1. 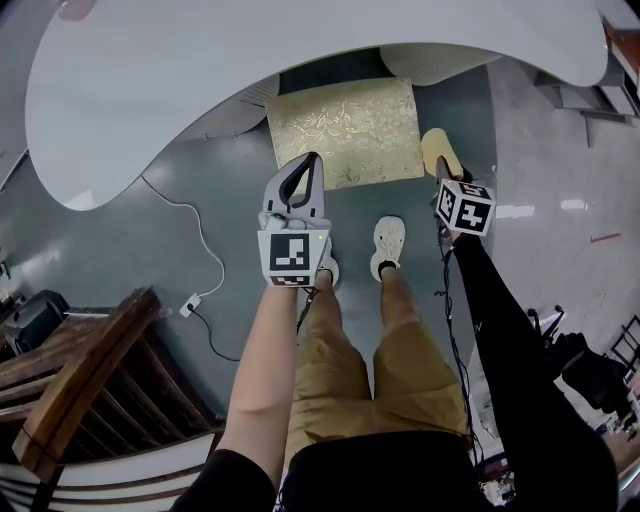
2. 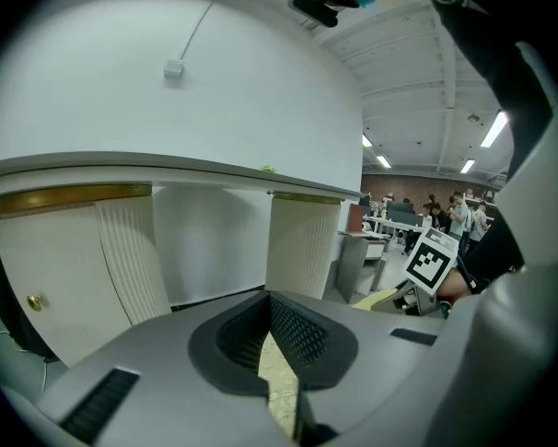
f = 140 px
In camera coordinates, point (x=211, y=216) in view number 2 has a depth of 641 mm.
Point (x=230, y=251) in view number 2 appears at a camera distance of 741 mm.
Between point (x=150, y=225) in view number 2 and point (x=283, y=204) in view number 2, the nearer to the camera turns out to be point (x=150, y=225) in view number 2.
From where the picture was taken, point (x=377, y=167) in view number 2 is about 4448 mm away.
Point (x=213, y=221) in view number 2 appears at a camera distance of 651 mm.
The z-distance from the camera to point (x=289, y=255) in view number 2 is 489 mm.
